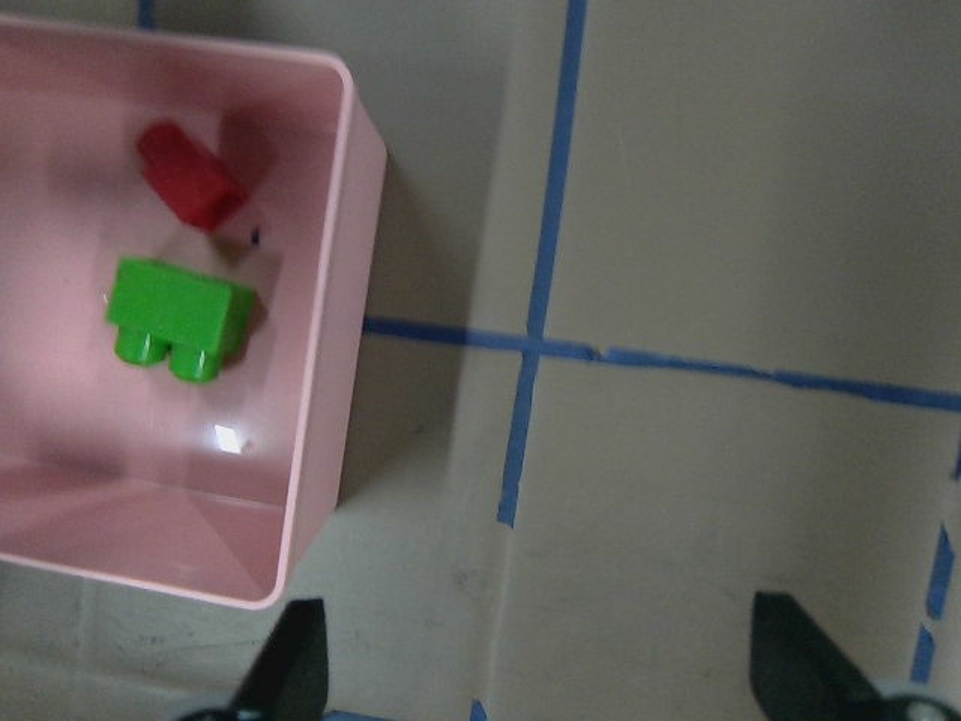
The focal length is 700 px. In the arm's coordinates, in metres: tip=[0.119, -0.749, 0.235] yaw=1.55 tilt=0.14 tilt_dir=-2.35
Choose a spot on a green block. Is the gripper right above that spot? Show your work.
Green block: pixel (188, 314)
Spot straight below the gripper: (548, 454)
Offset right in the picture: about -0.188 m
Offset up in the picture: about 0.081 m
Picture right, in the arm's axes = (cos(yaw), sin(yaw)) = (cos(1.55), sin(1.55)) = (0.021, 1.000)
Picture up, in the arm's axes = (-sin(yaw), cos(yaw)) = (-1.000, 0.021)
Move = offset right * picture right + offset up * picture up = -0.188 * (0.021, 1.000) + 0.081 * (-1.000, 0.021) = (-0.085, -0.186) m
Goal = tip + move = (0.119, -0.749) + (-0.085, -0.186) = (0.034, -0.935) m
Distance to move = sqrt((-0.085)^2 + (-0.186)^2) = 0.205 m
Lined up (within 0.02 m)? 0.205 >= 0.02, so no
